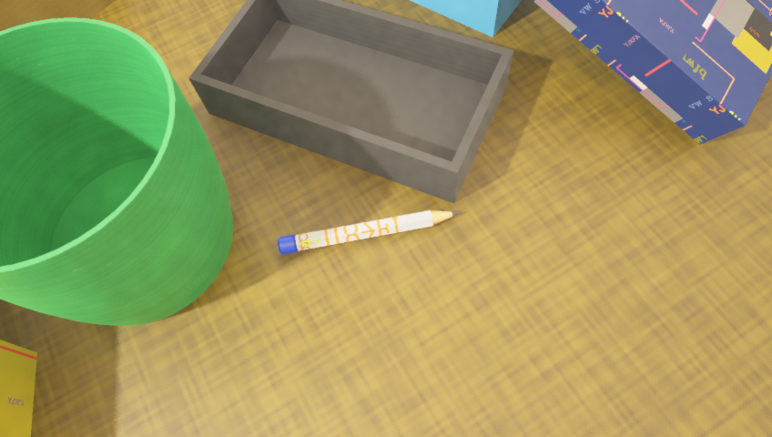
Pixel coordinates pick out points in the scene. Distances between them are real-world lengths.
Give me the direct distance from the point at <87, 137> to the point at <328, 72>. About 12.6 centimetres
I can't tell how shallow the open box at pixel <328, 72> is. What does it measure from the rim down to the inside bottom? About 2.5 centimetres
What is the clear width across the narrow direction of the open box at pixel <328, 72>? About 6.7 centimetres
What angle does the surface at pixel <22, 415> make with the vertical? About 0°
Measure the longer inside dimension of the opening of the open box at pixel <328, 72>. About 13.6 centimetres
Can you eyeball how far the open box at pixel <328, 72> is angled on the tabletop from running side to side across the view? About 25°
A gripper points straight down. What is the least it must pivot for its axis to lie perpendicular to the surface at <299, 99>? About 0°
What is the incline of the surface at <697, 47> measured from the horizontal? About 23°
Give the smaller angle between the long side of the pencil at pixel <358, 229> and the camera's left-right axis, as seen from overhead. About 10°
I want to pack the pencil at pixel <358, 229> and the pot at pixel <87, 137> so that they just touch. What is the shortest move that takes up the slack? About 2.3 centimetres
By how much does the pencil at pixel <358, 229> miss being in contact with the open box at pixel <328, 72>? About 0.7 centimetres
